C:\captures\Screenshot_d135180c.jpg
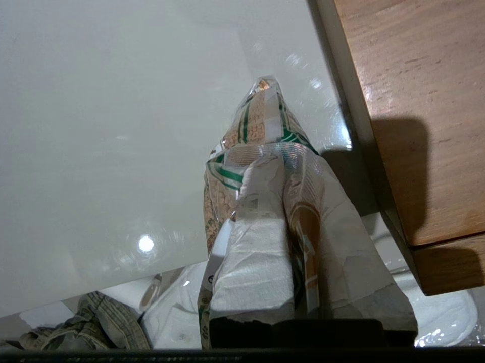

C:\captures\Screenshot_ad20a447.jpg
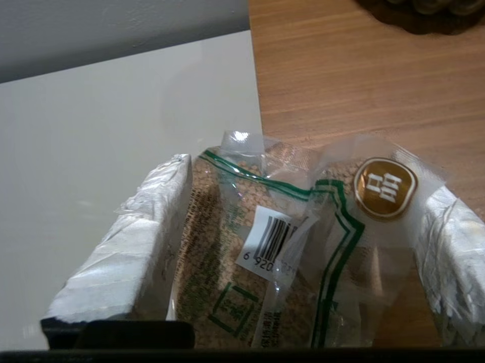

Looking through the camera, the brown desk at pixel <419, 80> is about 158 millimeters away.
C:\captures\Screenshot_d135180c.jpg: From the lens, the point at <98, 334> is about 536 millimeters away.
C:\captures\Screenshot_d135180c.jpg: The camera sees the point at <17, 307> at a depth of 387 millimeters.
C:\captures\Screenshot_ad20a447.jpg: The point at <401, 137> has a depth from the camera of 154 millimeters.
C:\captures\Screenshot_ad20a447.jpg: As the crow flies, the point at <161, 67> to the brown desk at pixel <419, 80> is 281 millimeters.
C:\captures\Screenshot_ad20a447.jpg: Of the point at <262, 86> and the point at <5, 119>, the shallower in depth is the point at <262, 86>.
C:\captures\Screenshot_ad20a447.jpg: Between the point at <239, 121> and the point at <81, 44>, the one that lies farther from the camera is the point at <81, 44>.
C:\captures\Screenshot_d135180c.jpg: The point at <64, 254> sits 360 millimeters from the camera.
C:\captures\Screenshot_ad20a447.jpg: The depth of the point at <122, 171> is 341 millimeters.
